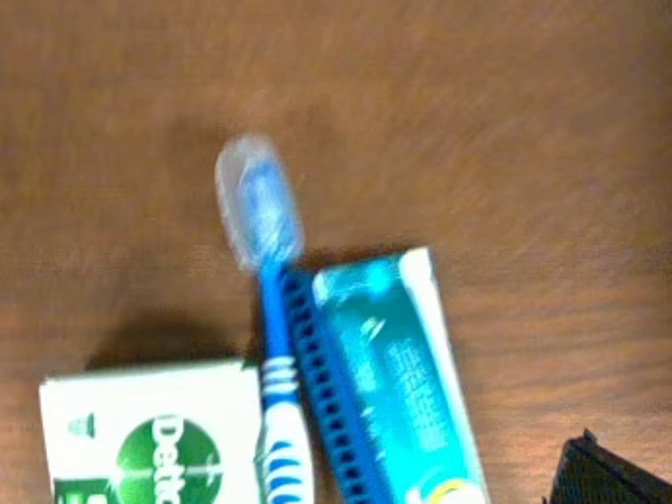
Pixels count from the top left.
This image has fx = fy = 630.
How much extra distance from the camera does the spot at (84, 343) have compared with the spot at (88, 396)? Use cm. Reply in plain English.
Close to 3.0 centimetres.
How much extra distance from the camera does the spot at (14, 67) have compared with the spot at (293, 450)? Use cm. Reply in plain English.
Close to 2.6 centimetres.
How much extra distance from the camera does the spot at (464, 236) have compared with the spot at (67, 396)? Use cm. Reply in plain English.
Close to 4.1 centimetres.
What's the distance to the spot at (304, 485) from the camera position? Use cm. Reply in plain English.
The depth is 16.9 centimetres.
